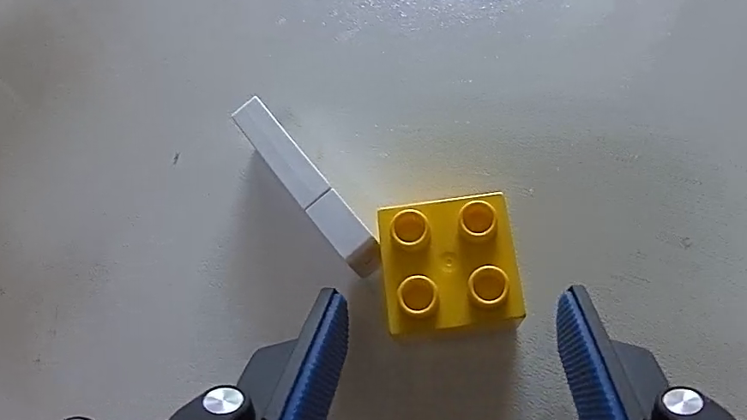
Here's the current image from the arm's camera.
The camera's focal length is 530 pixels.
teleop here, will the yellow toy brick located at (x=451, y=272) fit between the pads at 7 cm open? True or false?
true
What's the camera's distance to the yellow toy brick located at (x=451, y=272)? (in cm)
11.8 cm
